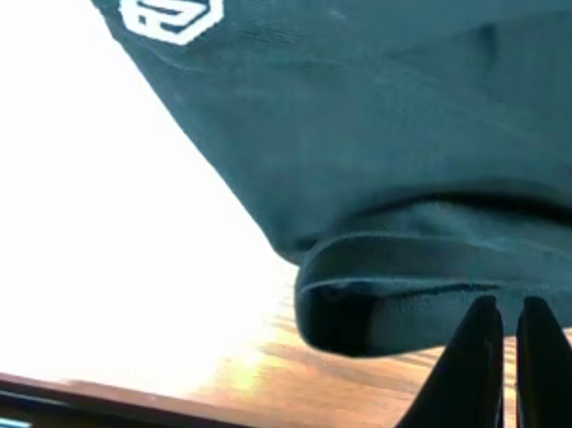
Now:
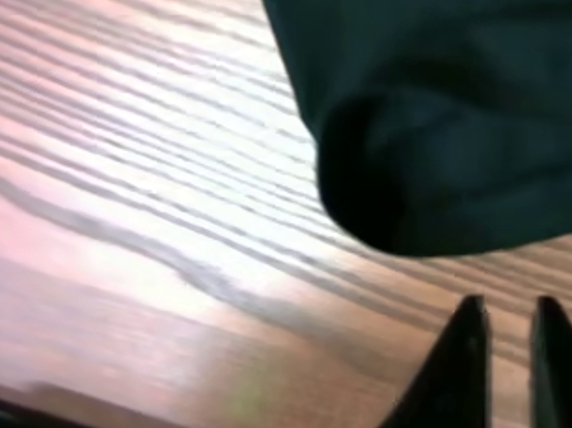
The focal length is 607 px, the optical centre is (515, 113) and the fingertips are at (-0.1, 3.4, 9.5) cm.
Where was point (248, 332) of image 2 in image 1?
[254, 358]
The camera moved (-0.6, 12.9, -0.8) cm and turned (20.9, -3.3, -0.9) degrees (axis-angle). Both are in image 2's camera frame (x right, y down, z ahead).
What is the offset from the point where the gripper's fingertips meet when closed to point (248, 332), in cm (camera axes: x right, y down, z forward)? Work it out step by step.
Same point in image 1: (254, 358)
Lens distortion: small
Without the rotation = (254, 358) rotated by (-20.9, 3.3, 0.9) degrees = (227, 659)
Shift in y = 659 - 332 = 327 px
Pixels from centre = 659 - 113 = 546 px
Depth = (focal length · move down - pixels from centre · move ahead) / shift = (607 · 12.9 - 546 · (-0.8)) / 327 = (7830.3 - (-436.8)) / 327 = 8267.1 / 327 = 25.3 cm
Right of the camera = (x - centre x) · depth / focal length = (248 - 515) · 25.3 / 607 = -11.1 cm
Down from the camera = (y - centre y) · depth / focal length = (332 - 113) · 25.3 / 607 = 9.1 cm
From the fingertips = (right, down, depth) - fingertips = (-11.1, 9.1, 25.3) - (-0.1, 3.4, 9.5) = (-11.0, 5.7, 15.8) cm
Between the fingers? no
